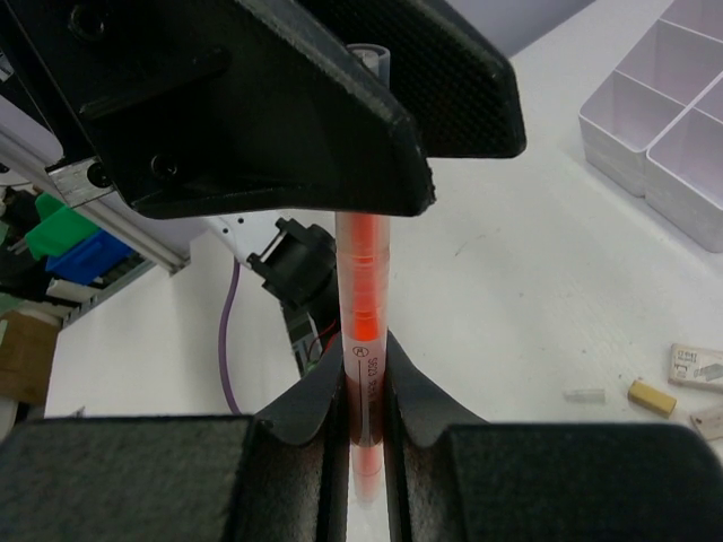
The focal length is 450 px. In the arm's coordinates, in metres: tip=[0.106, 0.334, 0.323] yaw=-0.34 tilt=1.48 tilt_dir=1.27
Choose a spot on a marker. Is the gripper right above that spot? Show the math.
Marker: pixel (364, 271)
Spot straight below the gripper: (366, 331)
Error right in the picture ≈ 0.030 m
Error up in the picture ≈ -0.022 m (measured in the arm's xy plane; from this camera angle, the point appears above the landing spot)
Picture right, in the arm's axes = (cos(yaw), sin(yaw)) = (cos(-0.34), sin(-0.34)) = (0.943, -0.333)
Picture up, in the arm's axes = (-sin(yaw), cos(yaw)) = (0.333, 0.943)
Move = error right × picture right + error up × picture up = 0.030 × (0.943, -0.333) + (-0.022) × (0.333, 0.943) = (0.021, -0.031) m
New position = tip + move = (0.106, 0.334) + (0.021, -0.031) = (0.127, 0.303) m
Length of the move = √(0.021² + (-0.031)²) = 0.037 m
Lined up (within 0.02 m)? 0.037 ≥ 0.02, so no
